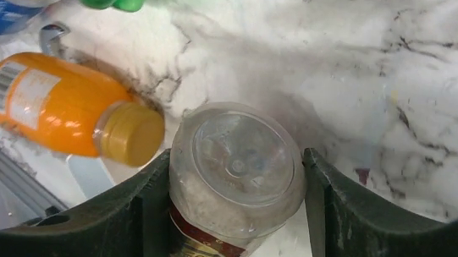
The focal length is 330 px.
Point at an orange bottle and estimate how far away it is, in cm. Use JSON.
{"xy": [64, 106], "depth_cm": 20.1}
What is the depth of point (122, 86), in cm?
23.0
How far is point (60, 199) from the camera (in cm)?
41.3
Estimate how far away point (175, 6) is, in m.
0.188
